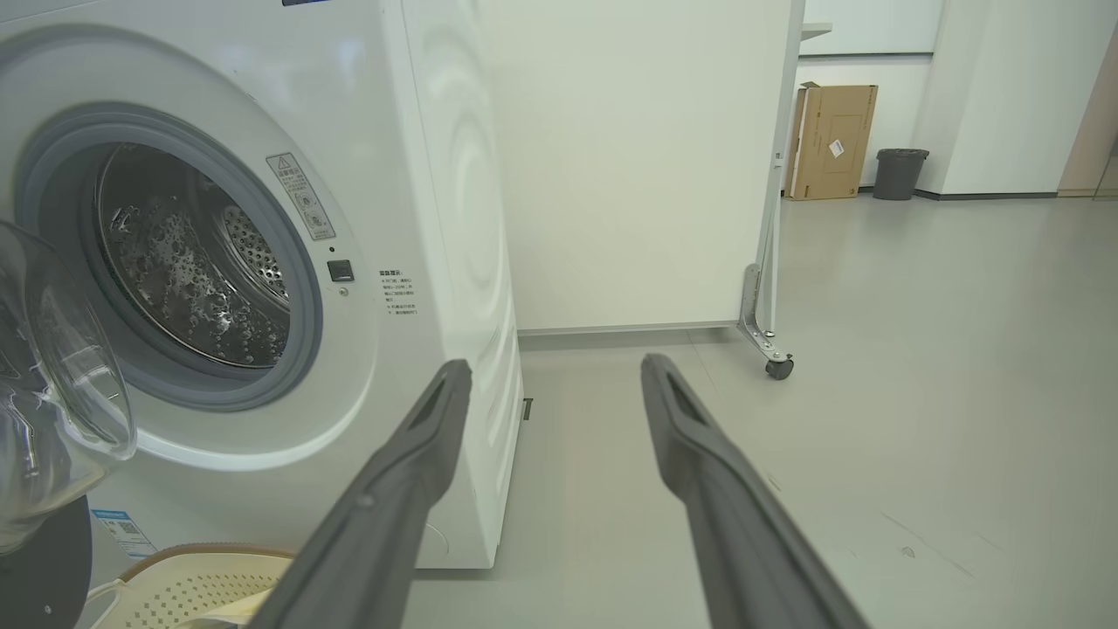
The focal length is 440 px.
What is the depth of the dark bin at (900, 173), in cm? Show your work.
Real size ≈ 24.0 cm
Endpoints: (877, 171), (918, 176)
Size in pixels = √((918 − 877)² + (176 − 171)²) = 41 px
Distance from the camera = focal length × real size / size in pixels = 440 × 24.0 / 41 = 257.6 cm
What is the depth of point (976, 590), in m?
0.526
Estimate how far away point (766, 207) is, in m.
1.004
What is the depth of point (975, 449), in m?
0.744
